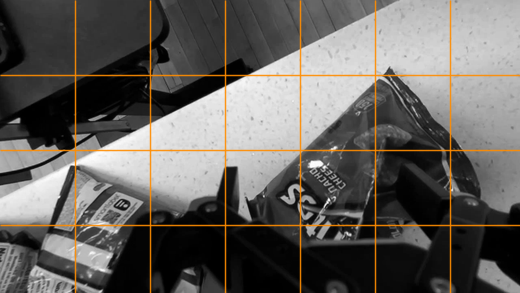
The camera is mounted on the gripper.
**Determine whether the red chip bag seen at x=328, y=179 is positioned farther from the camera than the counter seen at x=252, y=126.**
no

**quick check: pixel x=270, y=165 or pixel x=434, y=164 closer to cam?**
pixel x=434, y=164

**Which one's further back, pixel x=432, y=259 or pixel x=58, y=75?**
pixel x=58, y=75

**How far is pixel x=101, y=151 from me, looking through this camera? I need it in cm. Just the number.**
25.2

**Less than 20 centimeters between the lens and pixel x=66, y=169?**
no

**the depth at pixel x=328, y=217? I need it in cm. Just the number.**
18.0

